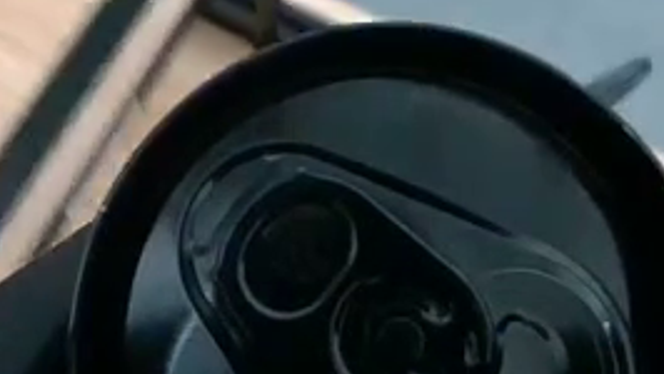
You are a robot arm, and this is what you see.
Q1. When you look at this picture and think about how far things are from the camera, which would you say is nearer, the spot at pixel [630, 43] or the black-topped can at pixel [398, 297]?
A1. black-topped can at pixel [398, 297]

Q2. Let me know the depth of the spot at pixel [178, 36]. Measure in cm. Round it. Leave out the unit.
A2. 23

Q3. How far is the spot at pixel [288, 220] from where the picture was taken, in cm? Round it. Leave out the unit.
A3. 8

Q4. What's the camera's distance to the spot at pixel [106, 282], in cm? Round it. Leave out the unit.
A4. 7

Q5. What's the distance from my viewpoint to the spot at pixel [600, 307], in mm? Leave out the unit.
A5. 77

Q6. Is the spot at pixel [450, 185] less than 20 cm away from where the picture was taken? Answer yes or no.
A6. Yes.

